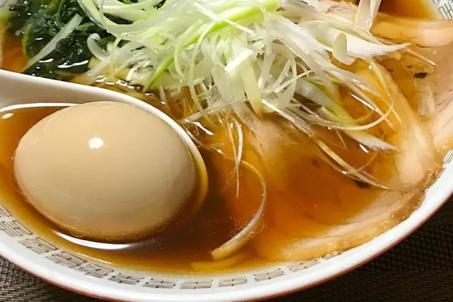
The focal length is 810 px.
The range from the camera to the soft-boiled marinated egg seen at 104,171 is 10in.
